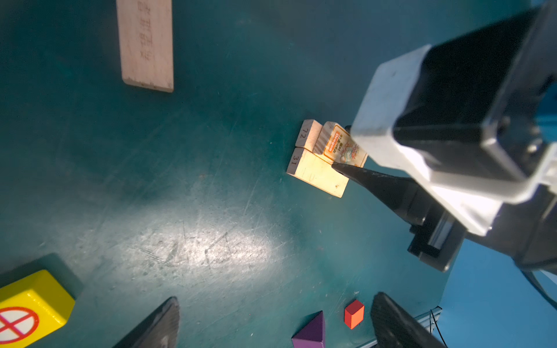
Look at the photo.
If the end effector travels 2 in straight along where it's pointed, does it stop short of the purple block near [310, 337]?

yes

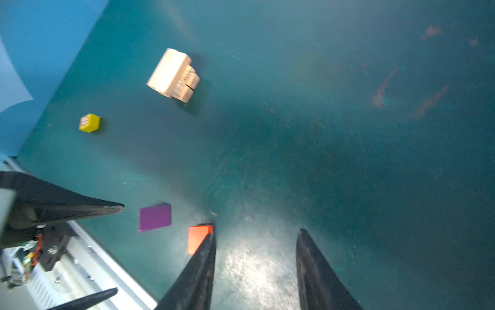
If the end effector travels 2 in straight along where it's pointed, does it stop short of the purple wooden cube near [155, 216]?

yes

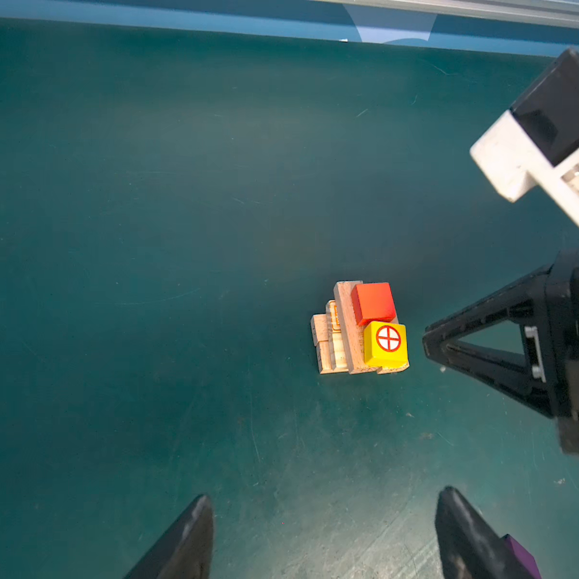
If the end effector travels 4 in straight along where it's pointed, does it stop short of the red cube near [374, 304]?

yes

